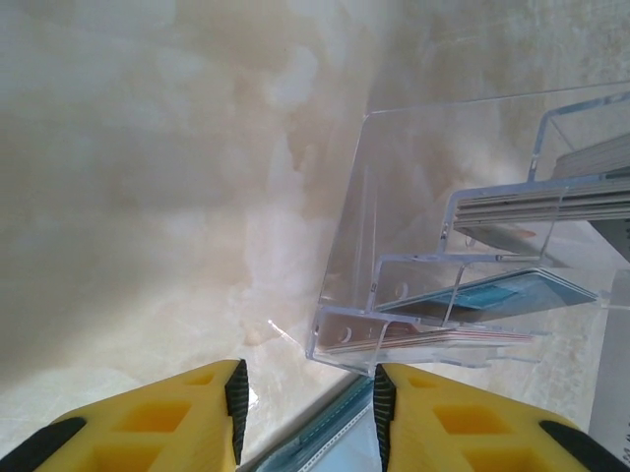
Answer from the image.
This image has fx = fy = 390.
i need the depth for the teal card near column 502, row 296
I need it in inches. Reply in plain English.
The distance between the lens and the teal card near column 502, row 296 is 5.1 inches.
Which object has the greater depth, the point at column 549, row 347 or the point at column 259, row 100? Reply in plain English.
Between the point at column 549, row 347 and the point at column 259, row 100, the more distant from the lens is the point at column 549, row 347.
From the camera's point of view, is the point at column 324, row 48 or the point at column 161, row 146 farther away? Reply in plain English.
Looking at the point at column 161, row 146 and the point at column 324, row 48, the one further back is the point at column 324, row 48.
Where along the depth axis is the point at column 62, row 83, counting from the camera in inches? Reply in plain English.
The distance from the camera to the point at column 62, row 83 comes out to 3.5 inches.
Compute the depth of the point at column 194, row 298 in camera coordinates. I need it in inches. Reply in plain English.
Measured from the camera, the point at column 194, row 298 is 4.7 inches away.
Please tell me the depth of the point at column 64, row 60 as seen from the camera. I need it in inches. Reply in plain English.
The camera sees the point at column 64, row 60 at a depth of 3.5 inches.
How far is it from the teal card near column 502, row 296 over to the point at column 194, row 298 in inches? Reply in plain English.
Straight-line distance, the teal card near column 502, row 296 to the point at column 194, row 298: 4.0 inches.
